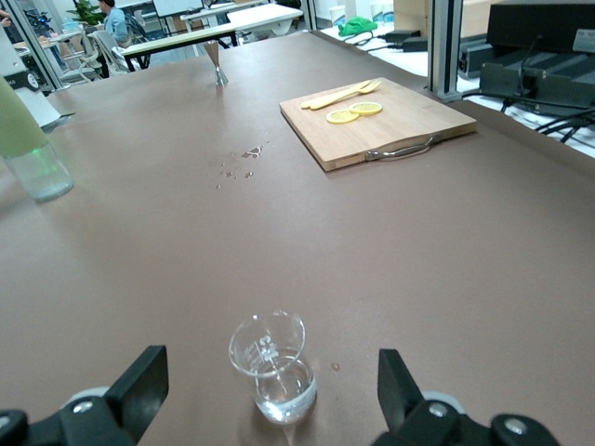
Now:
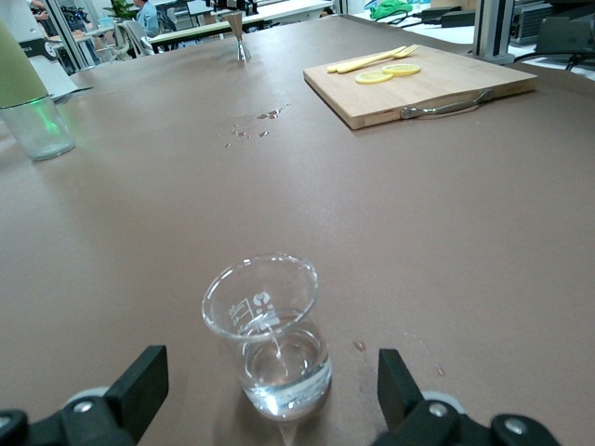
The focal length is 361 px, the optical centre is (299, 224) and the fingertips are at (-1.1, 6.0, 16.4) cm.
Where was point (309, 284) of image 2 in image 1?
[298, 330]
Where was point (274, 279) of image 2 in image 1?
[273, 326]
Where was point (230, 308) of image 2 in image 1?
[244, 350]
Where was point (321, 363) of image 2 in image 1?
[309, 382]
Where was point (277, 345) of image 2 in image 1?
[276, 370]
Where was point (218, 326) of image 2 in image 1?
[240, 366]
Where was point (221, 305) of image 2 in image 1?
[238, 348]
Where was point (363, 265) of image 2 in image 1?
[337, 302]
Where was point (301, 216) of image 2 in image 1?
[287, 260]
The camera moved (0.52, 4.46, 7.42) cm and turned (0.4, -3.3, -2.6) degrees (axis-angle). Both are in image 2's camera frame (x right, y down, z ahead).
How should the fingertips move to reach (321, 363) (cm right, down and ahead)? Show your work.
Same point in image 1: (309, 382)
Lens distortion: small
With the camera's turn undone = (309, 382) rotated by (-0.4, 3.3, 2.6) degrees = (323, 386)
Shift in y = 386 - 363 = 23 px
Pixels from centre = 386 - 224 = 162 px
Depth = (focal length * move down - pixels from centre * move ahead) / shift = (361 * 4.46 - 162 * 7.42) / 23 = (1610.06 - 1202.04) / 23 = 408.02 / 23 = 17.7 cm
Right of the camera = (x - centre x) * depth / focal length = (321 - 299) * 17.7 / 361 = 1.1 cm
Down from the camera = (y - centre y) * depth / focal length = (363 - 224) * 17.7 / 361 = 6.8 cm
From the fingertips = (right, down, depth) - fingertips = (1.1, 6.8, 17.7) - (-1.1, 6.0, 16.4) = (2.2, 0.8, 1.3) cm
Between the fingers? maybe
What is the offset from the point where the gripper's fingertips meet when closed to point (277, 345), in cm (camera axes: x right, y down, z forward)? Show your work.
Same point in image 1: (276, 370)
Lens distortion: small
With the camera's turn undone = (276, 370) rotated by (-0.4, 3.3, 2.6) degrees = (290, 372)
Shift in y = 372 - 345 = 27 px
Pixels from centre = 372 - 224 = 148 px
Depth = (focal length * move down - pixels from centre * move ahead) / shift = (361 * 4.46 - 148 * 7.42) / 27 = (1610.06 - 1098.16) / 27 = 511.9 / 27 = 19.0 cm
Right of the camera = (x - centre x) * depth / focal length = (277 - 299) * 19.0 / 361 = -1.2 cm
Down from the camera = (y - centre y) * depth / focal length = (345 - 224) * 19.0 / 361 = 6.4 cm
From the fingertips = (right, down, depth) - fingertips = (-1.2, 6.4, 19.0) - (-1.1, 6.0, 16.4) = (-0.1, 0.4, 2.6) cm
Between the fingers? no
